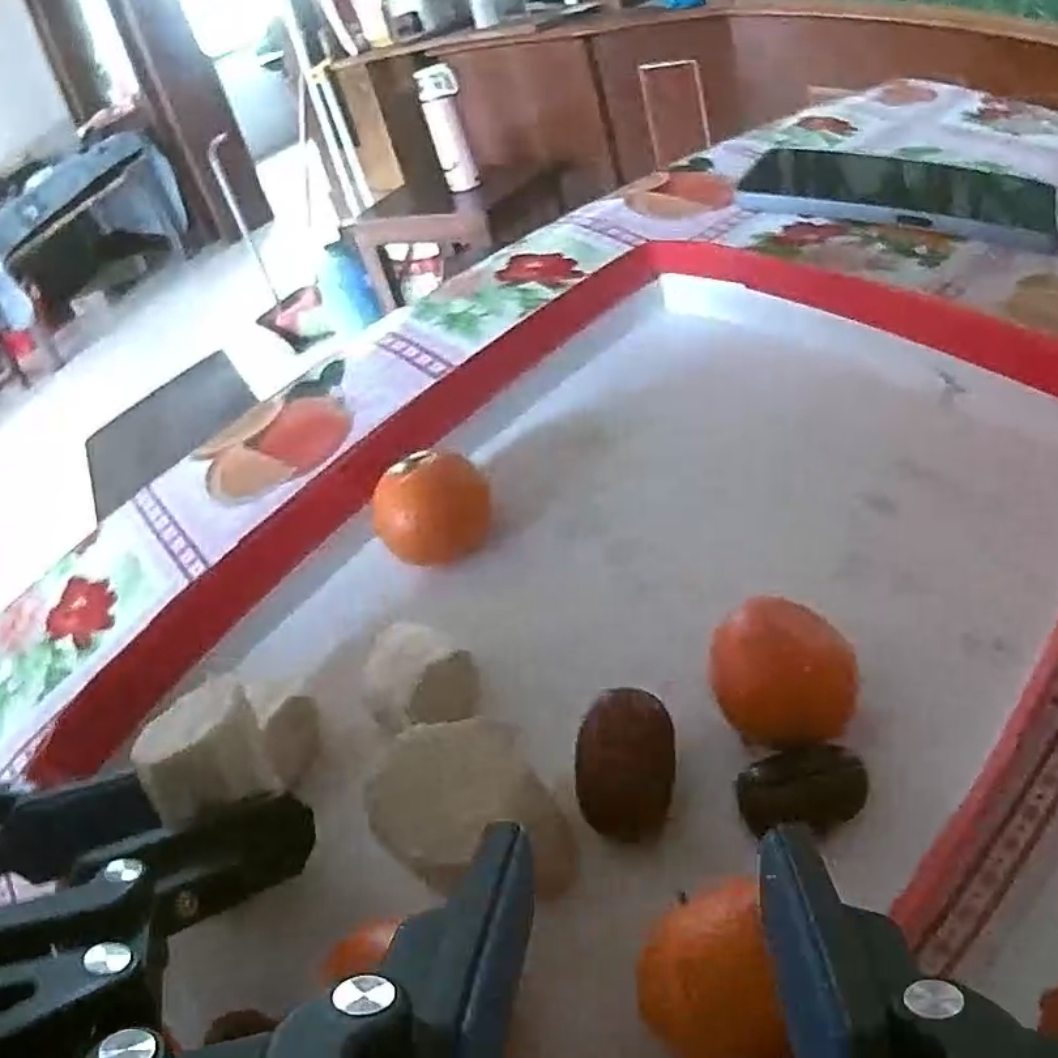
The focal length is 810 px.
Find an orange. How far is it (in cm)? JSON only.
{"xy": [781, 672], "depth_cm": 15.9}
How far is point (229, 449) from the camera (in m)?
0.289
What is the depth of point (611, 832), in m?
0.166
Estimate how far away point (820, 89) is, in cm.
105.5
